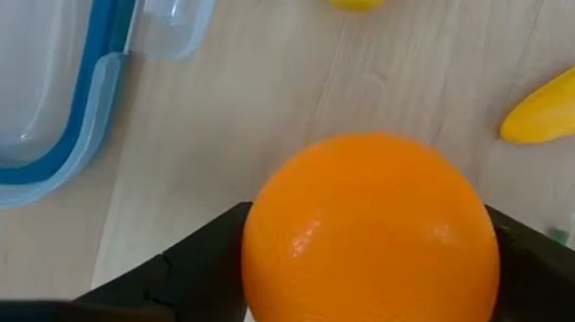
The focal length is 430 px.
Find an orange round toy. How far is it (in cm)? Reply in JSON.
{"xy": [372, 263], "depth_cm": 7.0}
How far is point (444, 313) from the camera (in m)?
0.070
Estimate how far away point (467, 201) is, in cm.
7.6
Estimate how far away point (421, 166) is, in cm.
7.7
